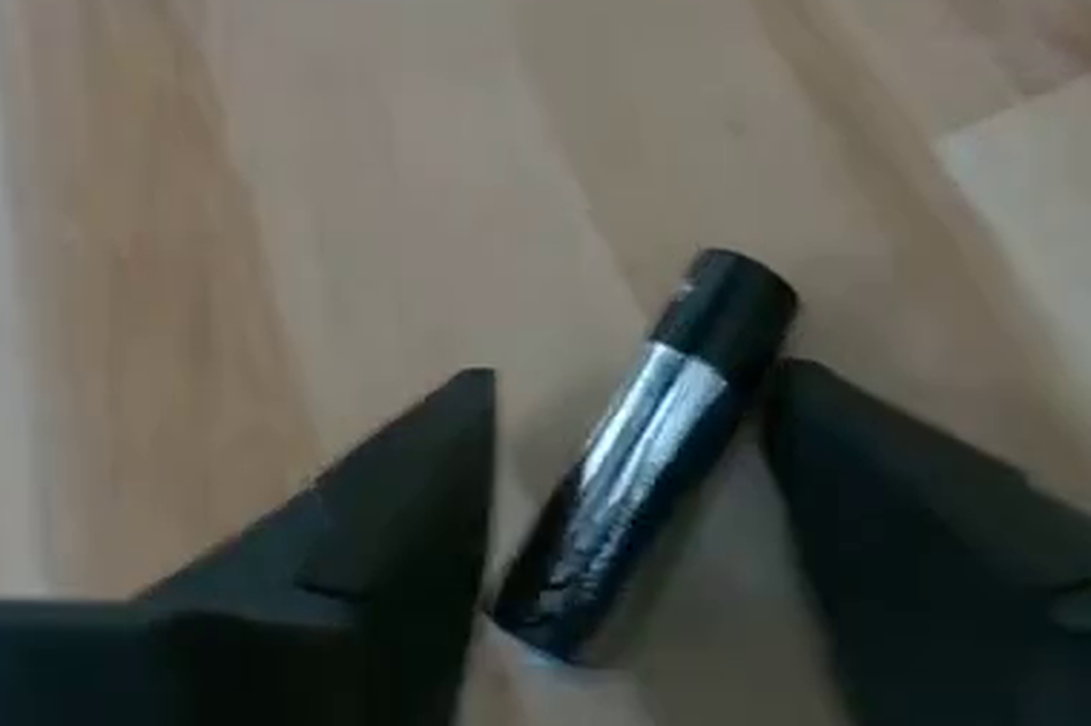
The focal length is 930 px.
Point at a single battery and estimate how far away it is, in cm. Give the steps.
Position in the image: (647, 454)
Opposite edges: (537, 652), (767, 268)
Size in pixels = √((767 - 537)² + (652 - 268)²) = 448 px
Real size ≈ 4.2 cm
Depth = focal length × real size / size in pixels = 930 × 4.2 / 448 = 8.7 cm
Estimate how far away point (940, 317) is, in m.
0.095
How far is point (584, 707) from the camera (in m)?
0.085
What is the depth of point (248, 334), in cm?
10.2
